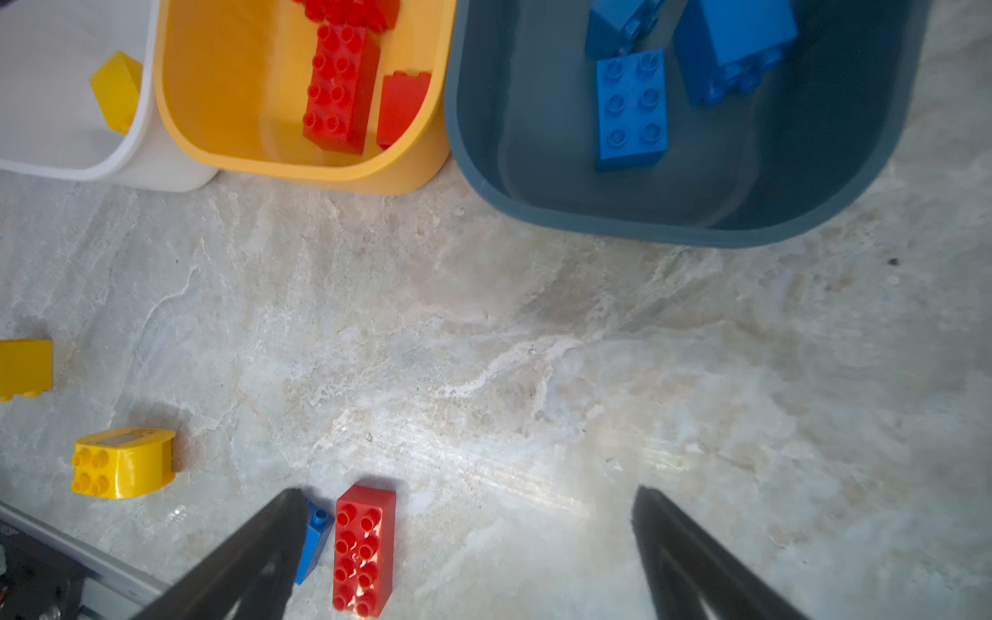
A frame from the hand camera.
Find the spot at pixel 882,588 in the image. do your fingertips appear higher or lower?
higher
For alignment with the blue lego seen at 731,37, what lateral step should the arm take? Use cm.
11.8 cm right
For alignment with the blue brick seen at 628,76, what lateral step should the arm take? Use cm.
8.2 cm right
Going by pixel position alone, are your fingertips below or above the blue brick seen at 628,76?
below
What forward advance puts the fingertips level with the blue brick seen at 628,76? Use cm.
about 14.4 cm
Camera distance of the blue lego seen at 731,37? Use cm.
about 15.5 cm
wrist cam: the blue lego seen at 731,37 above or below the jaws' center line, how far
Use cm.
11.9 cm up
